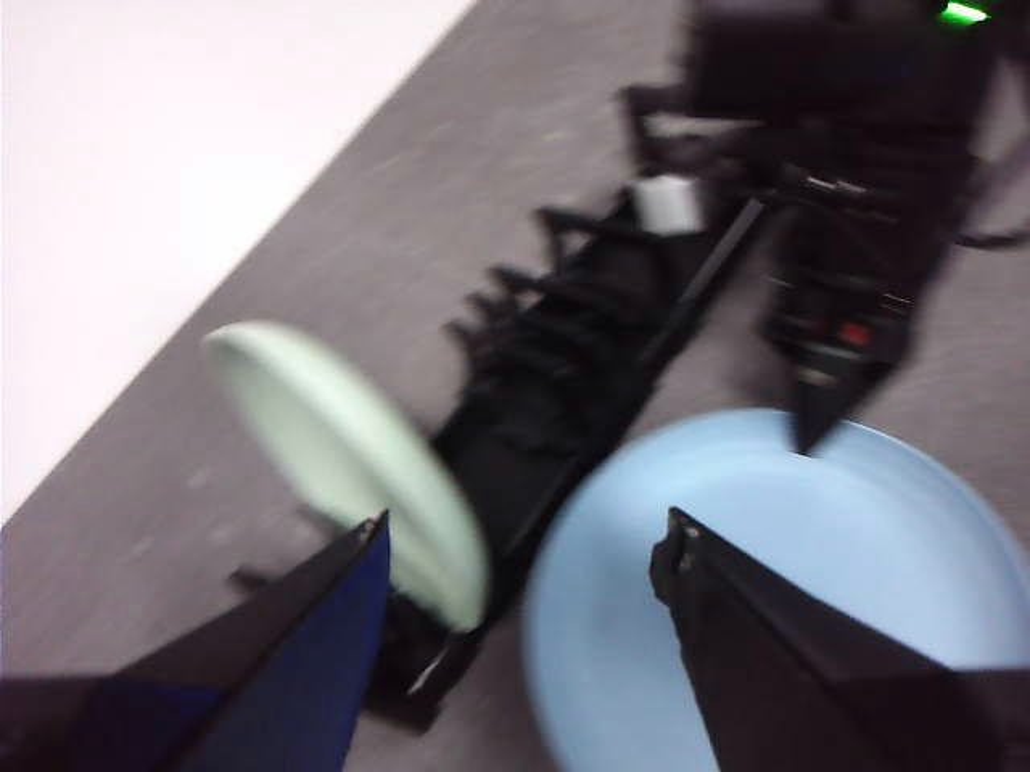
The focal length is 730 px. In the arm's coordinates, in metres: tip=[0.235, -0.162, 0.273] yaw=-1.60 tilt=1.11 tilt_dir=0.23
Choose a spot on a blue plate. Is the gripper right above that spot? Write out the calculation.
Blue plate: pixel (871, 526)
Where the gripper would land: below the image
Gap right in the image ≈ 0.055 m
Gap up in the image ≈ 0.105 m
Image right, in the arm's axes = (cos(yaw), sin(yaw)) = (cos(-1.60), sin(-1.60)) = (-0.029, -1.000)
Image up, in the arm's axes = (-sin(yaw), cos(yaw)) = (1.000, -0.029)
Move = gap right × image right + gap up × image up = 0.055 × (-0.029, -1.000) + 0.105 × (1.000, -0.029) = (0.103, -0.058) m
Goal = tip + move = (0.235, -0.162) + (0.103, -0.058) = (0.338, -0.220) m
Distance to move = √(0.103² + (-0.058)²) = 0.118 m
Lined up (within 0.02 m)? 0.118 ≥ 0.02, so no
